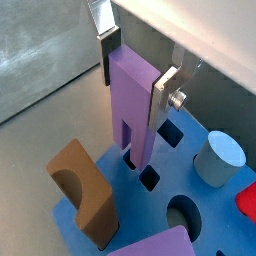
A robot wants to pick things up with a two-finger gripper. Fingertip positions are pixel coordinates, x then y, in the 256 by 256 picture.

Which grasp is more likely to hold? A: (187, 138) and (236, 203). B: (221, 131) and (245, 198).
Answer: A

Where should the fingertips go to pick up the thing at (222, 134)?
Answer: [[206, 133], [229, 200]]

